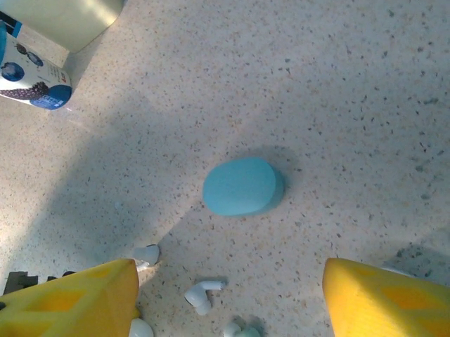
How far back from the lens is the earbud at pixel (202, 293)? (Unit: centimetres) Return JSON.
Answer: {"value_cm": 20.8}
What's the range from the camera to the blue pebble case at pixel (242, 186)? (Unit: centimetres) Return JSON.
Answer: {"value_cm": 19.3}
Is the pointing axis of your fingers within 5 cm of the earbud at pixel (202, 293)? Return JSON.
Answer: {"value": false}
